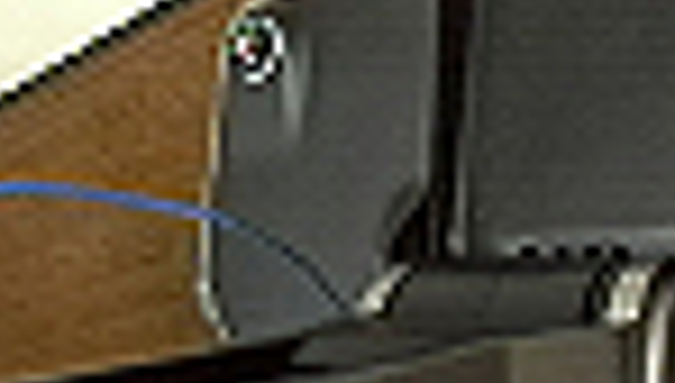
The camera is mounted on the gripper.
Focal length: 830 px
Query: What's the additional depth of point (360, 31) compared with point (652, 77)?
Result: 12.7 centimeters
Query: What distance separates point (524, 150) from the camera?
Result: 55.9 centimeters
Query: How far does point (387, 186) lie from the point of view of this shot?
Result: 58.9 centimeters
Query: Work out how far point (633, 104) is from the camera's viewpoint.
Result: 50.9 centimeters
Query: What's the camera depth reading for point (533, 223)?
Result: 54.2 centimeters
